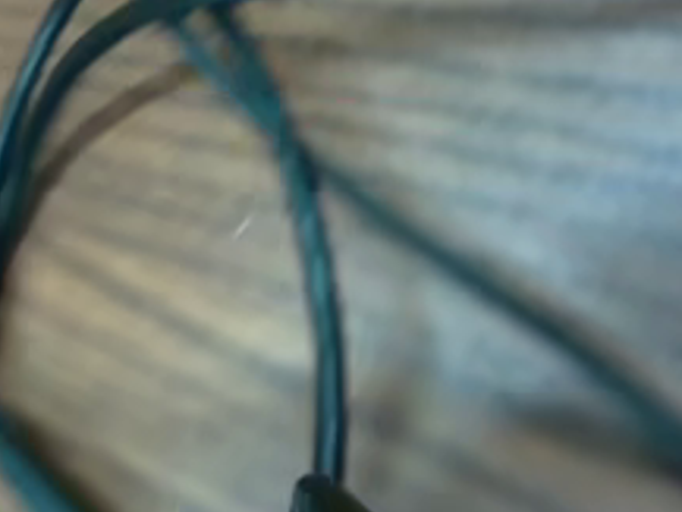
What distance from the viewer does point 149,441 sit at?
0.644ft

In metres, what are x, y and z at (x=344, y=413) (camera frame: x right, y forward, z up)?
(-0.001, 0.187, -0.027)

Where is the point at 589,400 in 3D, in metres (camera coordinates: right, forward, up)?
(0.037, 0.177, -0.022)

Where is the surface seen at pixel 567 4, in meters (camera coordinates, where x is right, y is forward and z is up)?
(0.036, 0.181, 0.042)

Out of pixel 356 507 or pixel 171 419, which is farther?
pixel 171 419

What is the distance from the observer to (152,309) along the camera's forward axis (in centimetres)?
19.8

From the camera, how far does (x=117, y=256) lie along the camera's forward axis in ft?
0.66

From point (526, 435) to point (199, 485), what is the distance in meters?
0.06

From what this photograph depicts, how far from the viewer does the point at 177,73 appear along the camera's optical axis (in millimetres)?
200

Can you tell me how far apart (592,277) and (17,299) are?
0.357ft

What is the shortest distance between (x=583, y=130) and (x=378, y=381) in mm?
53

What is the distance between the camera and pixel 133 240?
20.0cm

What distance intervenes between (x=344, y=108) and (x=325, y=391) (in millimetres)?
51

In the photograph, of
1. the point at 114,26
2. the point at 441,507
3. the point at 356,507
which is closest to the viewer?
the point at 356,507

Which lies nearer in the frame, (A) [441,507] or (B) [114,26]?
(A) [441,507]

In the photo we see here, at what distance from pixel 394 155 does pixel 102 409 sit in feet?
0.24

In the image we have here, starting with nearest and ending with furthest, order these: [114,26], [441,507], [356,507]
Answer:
1. [356,507]
2. [441,507]
3. [114,26]

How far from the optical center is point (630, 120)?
0.18 meters

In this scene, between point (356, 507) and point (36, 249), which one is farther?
point (36, 249)

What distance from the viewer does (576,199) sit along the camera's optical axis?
17.9 centimetres

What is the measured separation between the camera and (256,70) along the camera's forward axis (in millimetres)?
196

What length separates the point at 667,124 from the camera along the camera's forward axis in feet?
0.58

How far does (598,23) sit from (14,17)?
0.383ft
